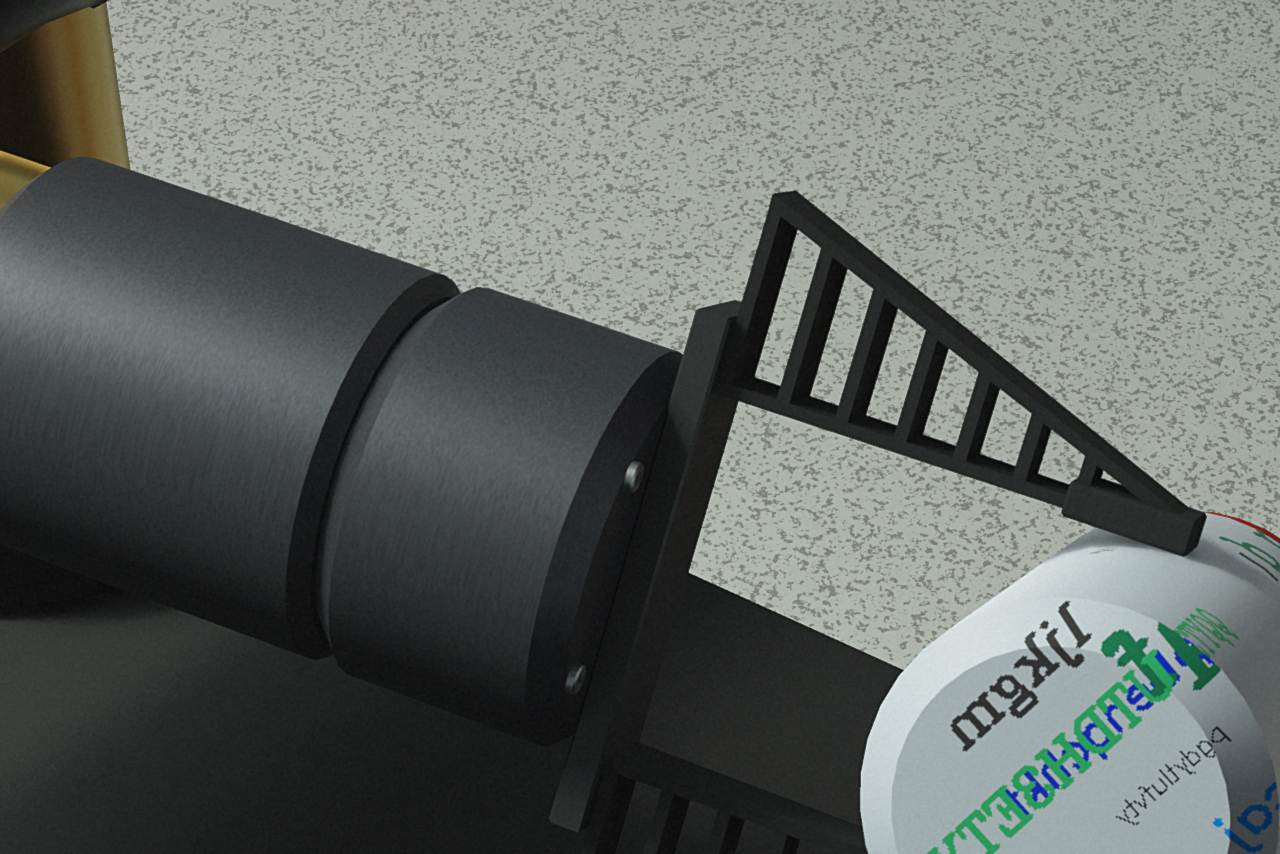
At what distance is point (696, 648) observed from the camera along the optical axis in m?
0.754

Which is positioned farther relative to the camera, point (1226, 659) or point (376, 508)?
point (376, 508)

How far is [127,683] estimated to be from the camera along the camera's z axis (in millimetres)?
750

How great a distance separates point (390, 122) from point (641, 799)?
1.317m

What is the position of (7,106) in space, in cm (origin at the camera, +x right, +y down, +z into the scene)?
(-12.6, -6.4, 70.5)

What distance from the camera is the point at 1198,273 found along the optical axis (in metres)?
1.892

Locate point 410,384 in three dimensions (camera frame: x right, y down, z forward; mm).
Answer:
(-36, -7, 561)

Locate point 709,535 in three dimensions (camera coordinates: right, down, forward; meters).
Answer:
(0.034, 0.053, 1.746)

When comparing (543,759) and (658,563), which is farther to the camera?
(543,759)

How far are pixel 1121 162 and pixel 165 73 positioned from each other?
0.549 metres

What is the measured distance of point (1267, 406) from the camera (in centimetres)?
181.0

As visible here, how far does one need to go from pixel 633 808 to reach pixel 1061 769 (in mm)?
233

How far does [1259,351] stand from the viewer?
184.3 cm

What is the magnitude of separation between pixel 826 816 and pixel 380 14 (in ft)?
5.081

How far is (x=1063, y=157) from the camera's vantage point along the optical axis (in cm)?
197.0

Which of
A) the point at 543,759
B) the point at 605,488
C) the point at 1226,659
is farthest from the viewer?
the point at 543,759

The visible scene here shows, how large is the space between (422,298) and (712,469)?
5.5 centimetres

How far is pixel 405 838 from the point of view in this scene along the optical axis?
71.6cm

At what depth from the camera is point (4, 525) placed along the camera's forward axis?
23.24 inches

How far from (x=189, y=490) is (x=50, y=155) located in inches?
6.72

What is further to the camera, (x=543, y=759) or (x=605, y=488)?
(x=543, y=759)

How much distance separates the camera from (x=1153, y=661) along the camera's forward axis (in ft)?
1.621

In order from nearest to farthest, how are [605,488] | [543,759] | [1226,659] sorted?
[1226,659], [605,488], [543,759]
